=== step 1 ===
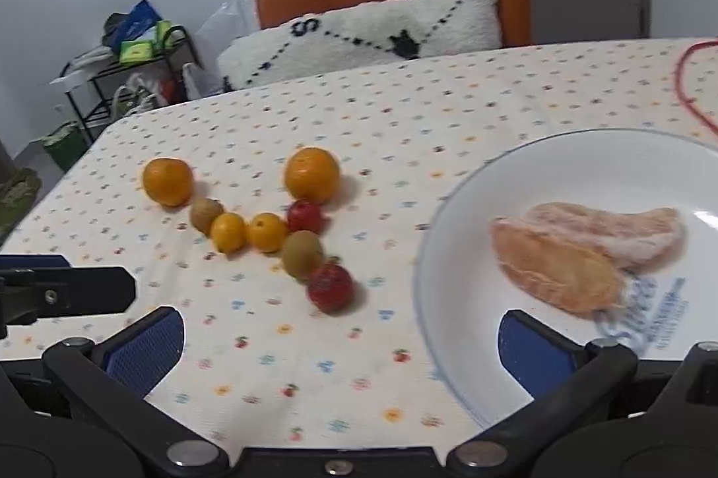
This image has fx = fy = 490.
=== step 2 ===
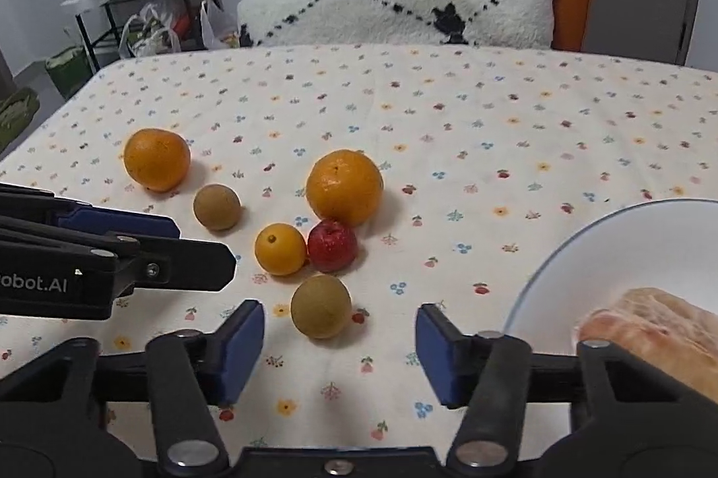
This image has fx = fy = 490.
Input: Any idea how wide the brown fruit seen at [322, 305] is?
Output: 1.0 in
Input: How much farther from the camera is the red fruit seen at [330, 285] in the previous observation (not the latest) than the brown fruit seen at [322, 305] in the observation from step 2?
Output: 2.2 in
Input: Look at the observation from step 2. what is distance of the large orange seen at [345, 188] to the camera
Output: 9.5 in
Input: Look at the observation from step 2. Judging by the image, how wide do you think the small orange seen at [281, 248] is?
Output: 1.0 in
